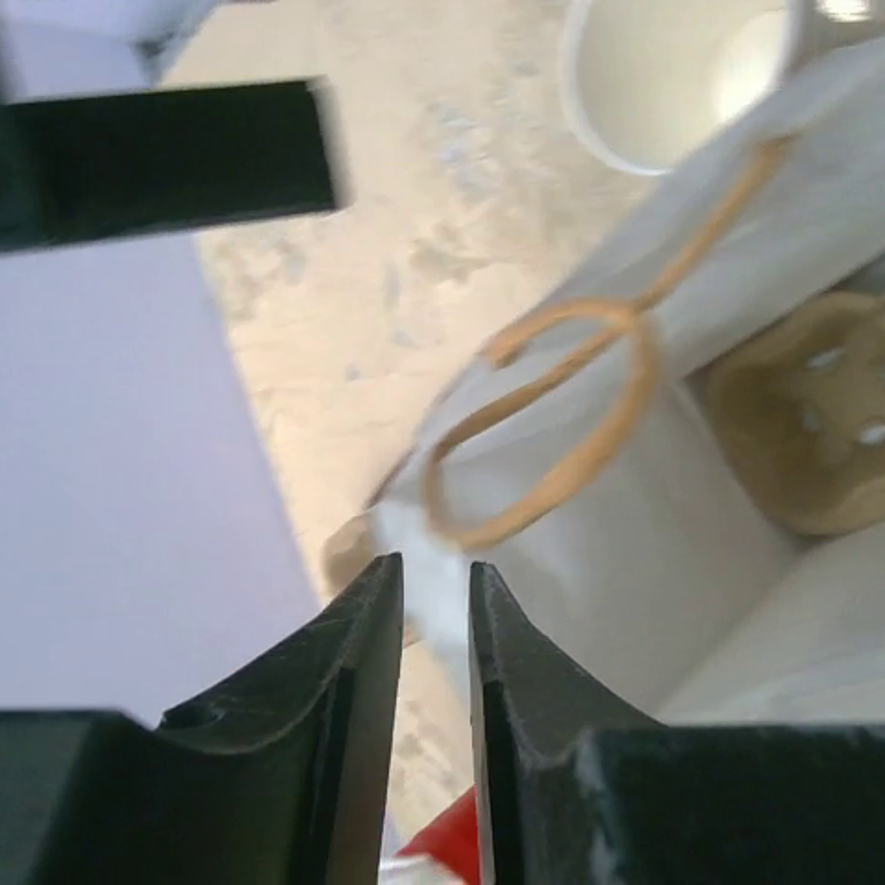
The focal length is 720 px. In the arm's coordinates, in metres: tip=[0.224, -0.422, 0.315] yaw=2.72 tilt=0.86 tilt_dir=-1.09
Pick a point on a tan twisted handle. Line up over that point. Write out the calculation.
Tan twisted handle: pixel (767, 165)
Where the gripper would land: (849, 350)
Error right in the picture ≈ 0.040 m, ignoring height (the point only appears left of the landing spot because of the viewpoint)
Error up in the picture ≈ 0.078 m
Picture right, in the arm's axes = (cos(yaw), sin(yaw)) = (cos(2.72), sin(2.72)) = (-0.912, 0.409)
Picture up, in the arm's axes = (-sin(yaw), cos(yaw)) = (-0.409, -0.912)
Move = error right × picture right + error up × picture up = 0.040 × (-0.912, 0.409) + 0.078 × (-0.409, -0.912) = (-0.068, -0.055) m
New position = tip + move = (0.224, -0.422) + (-0.068, -0.055) = (0.156, -0.477) m
Length of the move = √((-0.068)² + (-0.055)²) = 0.087 m
Already lined up (within 0.02 m)? 0.087 ≥ 0.02, so no
